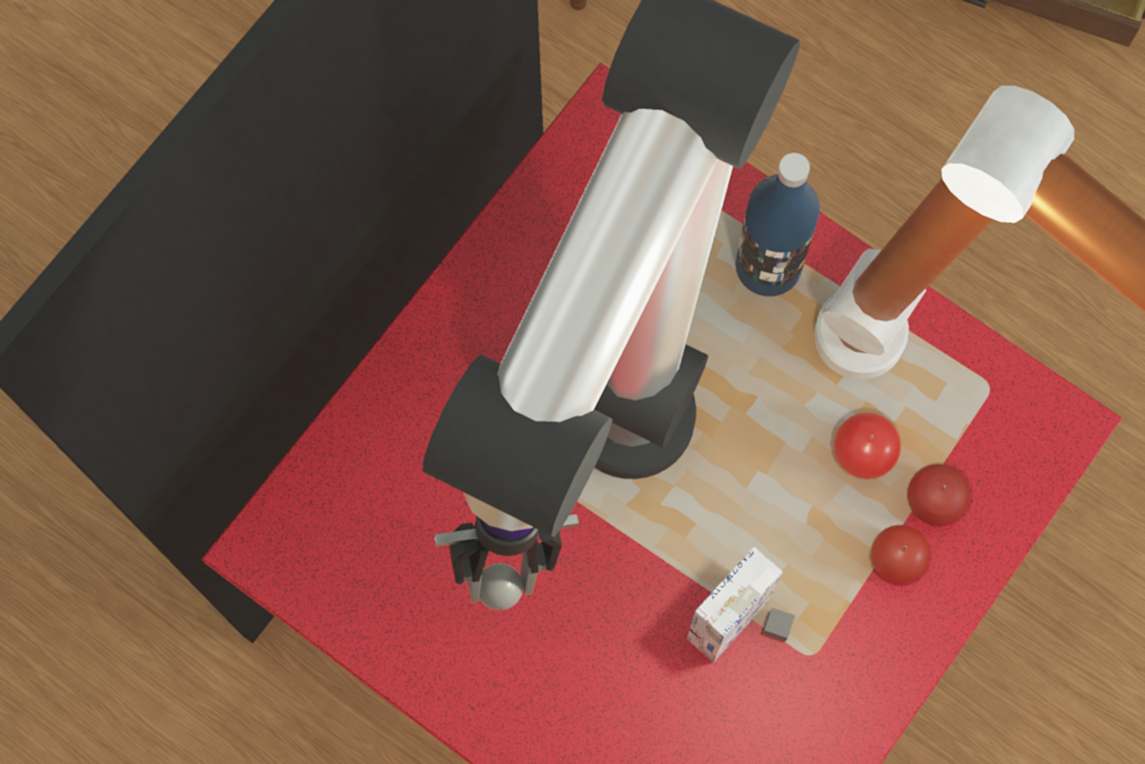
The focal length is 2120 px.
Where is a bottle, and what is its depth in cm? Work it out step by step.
Pixel: (777, 229)
Edge pixels: (745, 216), (813, 233)
Apparent size = √((813 − 745)² + (233 − 216)²) = 70 px
Physical size ≈ 7.3 cm
Distance from the camera = focal length × physical size ÷ apparent size = 2120 × 7.3 ÷ 70 = 221.1 cm
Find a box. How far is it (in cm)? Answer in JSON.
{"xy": [733, 604], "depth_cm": 212.7}
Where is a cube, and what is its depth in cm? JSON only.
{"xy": [778, 624], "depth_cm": 227.4}
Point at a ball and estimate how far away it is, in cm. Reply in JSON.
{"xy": [500, 587], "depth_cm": 192.2}
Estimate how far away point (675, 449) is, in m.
2.318
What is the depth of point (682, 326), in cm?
201.1
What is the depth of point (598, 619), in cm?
230.4
